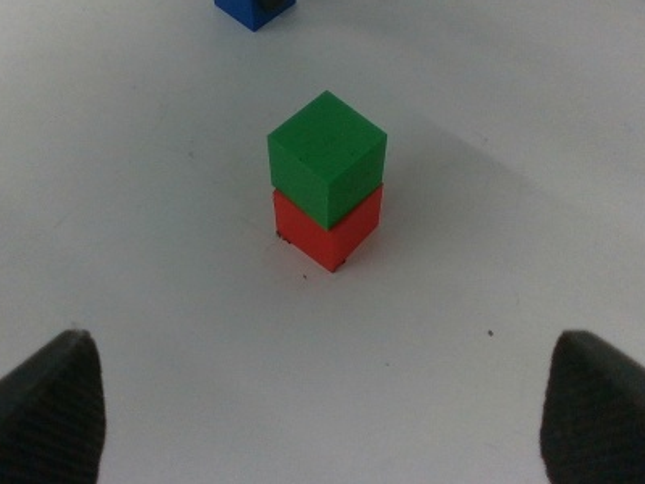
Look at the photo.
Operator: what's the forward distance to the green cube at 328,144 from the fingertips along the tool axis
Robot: 11.2in.
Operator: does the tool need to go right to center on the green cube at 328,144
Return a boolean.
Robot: True
